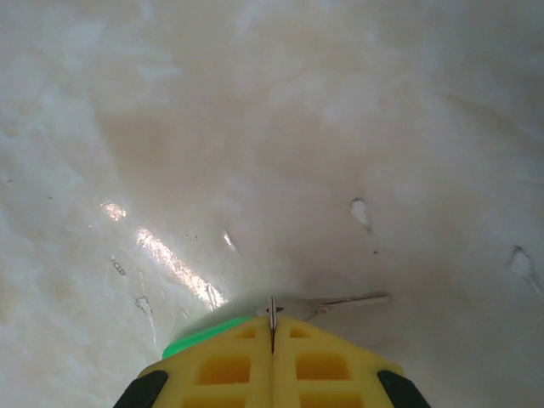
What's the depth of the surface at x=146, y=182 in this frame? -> Roughly 114 mm
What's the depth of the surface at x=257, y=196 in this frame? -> Roughly 110 mm
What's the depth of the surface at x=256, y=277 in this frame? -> Roughly 112 mm
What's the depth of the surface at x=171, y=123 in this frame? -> Roughly 111 mm
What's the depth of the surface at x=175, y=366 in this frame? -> Roughly 65 mm
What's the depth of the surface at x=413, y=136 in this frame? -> Roughly 103 mm
